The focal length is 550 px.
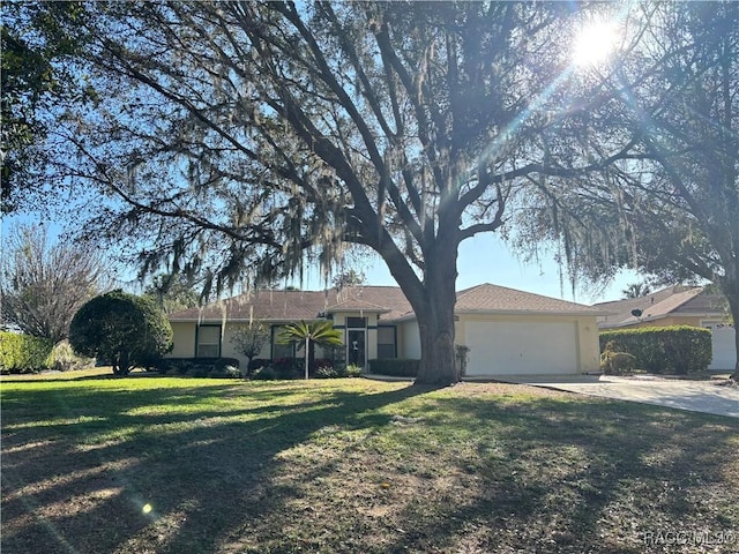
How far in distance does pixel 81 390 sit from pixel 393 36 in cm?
948

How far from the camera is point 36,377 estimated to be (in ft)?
64.8

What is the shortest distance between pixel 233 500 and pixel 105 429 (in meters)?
2.64

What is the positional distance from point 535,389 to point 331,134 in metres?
7.55

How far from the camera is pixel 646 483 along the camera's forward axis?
511 cm

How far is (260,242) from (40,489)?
8.20 meters

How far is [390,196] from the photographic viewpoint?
12.1 meters

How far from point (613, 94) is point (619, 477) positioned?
7231mm

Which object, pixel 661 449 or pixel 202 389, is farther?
pixel 202 389

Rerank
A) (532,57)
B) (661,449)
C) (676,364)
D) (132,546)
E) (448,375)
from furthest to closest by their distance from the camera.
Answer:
(676,364)
(448,375)
(532,57)
(661,449)
(132,546)

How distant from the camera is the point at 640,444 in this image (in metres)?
6.32

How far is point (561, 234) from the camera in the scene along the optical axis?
12.9m

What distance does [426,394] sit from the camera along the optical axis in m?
10.1

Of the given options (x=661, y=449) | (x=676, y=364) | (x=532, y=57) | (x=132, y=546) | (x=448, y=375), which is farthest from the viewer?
(x=676, y=364)

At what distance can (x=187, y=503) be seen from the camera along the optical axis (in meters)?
4.24

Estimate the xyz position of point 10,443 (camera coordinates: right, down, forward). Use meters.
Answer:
(-3.57, 1.66, 5.49)

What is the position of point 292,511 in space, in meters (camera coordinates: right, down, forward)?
(-0.58, 1.79, 4.20)

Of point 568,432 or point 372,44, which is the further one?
point 372,44

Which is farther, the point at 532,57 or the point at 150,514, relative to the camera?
the point at 532,57

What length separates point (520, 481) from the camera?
5016 millimetres

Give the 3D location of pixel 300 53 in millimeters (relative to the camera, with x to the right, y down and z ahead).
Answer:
(-1406, -4574, 11297)

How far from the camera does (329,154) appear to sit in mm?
11695

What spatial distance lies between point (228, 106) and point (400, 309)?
1580 centimetres
